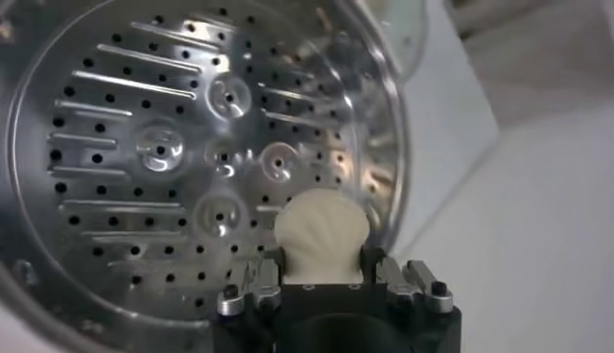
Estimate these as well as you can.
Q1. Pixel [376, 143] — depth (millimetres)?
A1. Close to 308 mm.

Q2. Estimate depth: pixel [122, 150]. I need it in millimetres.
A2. Roughly 239 mm.

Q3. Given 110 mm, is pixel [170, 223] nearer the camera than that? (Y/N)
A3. N

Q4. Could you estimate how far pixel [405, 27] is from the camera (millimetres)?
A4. Maybe 560 mm.

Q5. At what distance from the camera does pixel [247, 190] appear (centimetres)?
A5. Depth: 28.5 cm.

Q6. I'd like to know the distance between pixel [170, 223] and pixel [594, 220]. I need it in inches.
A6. My estimate is 20.8 in.

